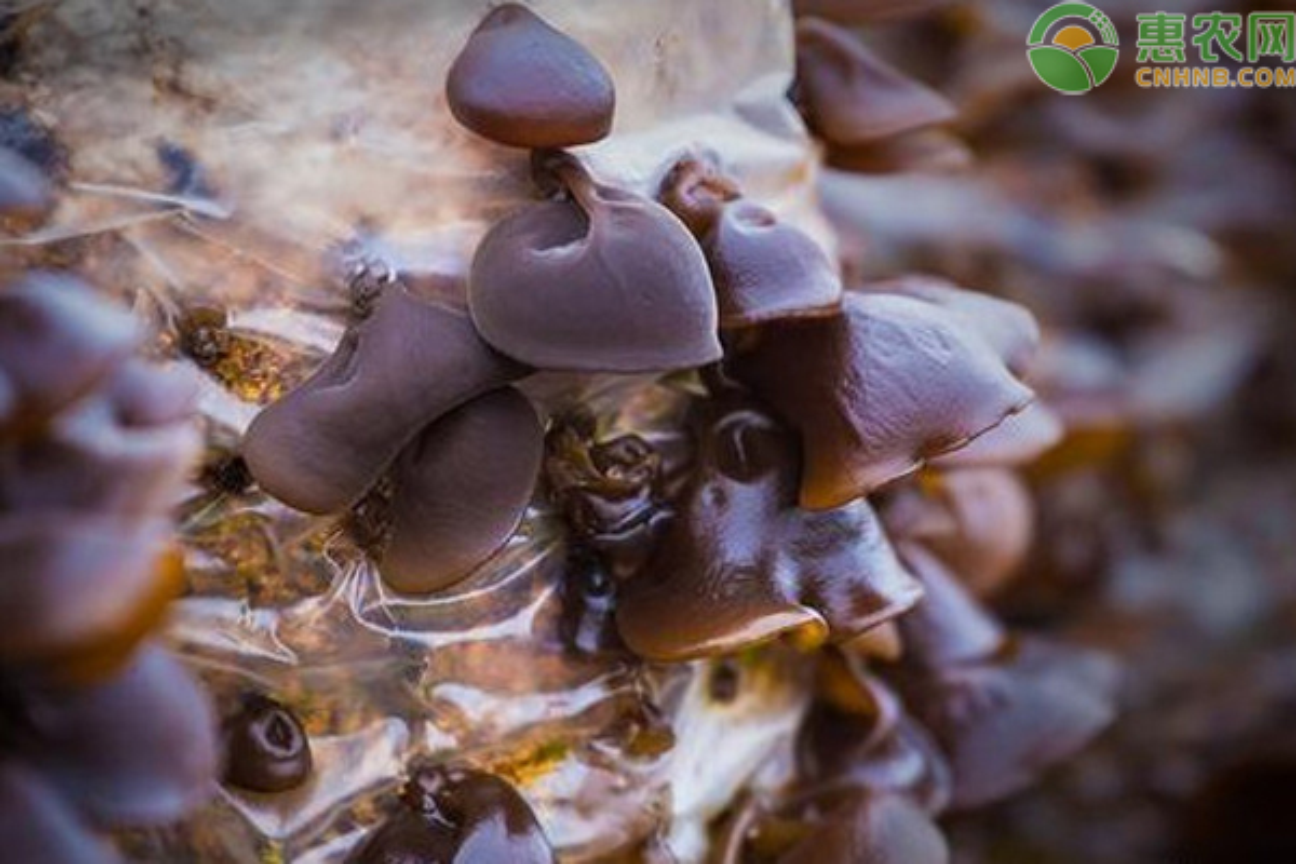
Give me the width of the brown mushroom cap at (757, 551), please.
A: 22.2 centimetres
B: 3.6 centimetres
C: 6.6 centimetres
D: 12.1 centimetres
B: 3.6 centimetres
Checking: how far is the brown mushroom cap at (757, 551) from my camera right now?
A: 123.2 centimetres
B: 224.3 centimetres
C: 67.7 centimetres
D: 37.2 centimetres
D: 37.2 centimetres
